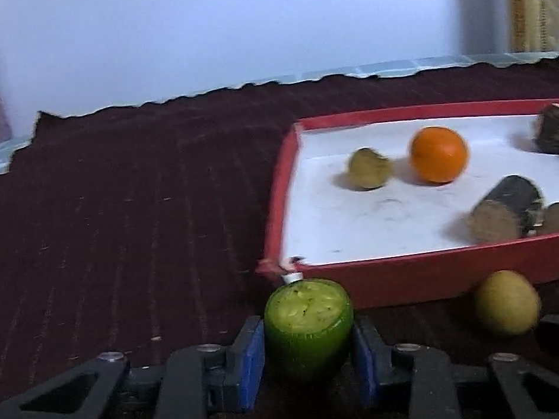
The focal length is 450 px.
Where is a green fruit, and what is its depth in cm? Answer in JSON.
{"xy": [308, 330], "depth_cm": 14.0}
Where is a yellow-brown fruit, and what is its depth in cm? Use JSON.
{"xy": [507, 302], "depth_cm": 17.3}
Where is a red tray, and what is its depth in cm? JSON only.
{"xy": [431, 283], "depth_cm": 19.2}
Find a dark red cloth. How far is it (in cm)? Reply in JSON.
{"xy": [105, 212], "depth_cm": 34.0}
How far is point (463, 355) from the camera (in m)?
0.178
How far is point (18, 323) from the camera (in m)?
0.228
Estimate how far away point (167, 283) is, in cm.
24.9
